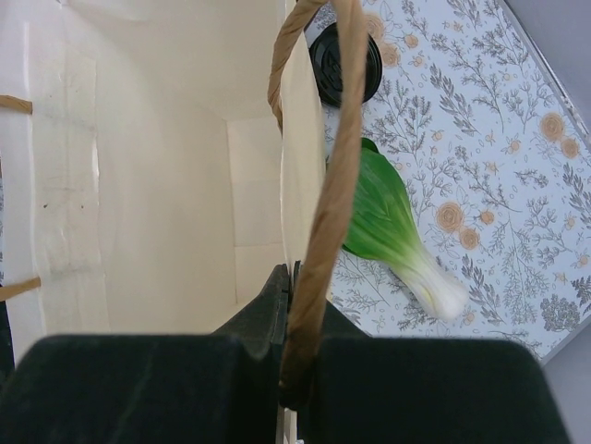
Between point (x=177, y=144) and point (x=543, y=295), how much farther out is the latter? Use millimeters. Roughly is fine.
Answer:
roughly 165 millimetres
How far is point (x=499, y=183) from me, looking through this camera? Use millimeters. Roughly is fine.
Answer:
roughly 488 millimetres
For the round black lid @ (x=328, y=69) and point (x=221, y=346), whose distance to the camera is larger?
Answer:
the round black lid @ (x=328, y=69)
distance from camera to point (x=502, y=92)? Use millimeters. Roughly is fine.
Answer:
roughly 488 millimetres
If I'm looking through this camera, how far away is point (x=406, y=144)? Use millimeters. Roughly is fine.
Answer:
roughly 465 millimetres
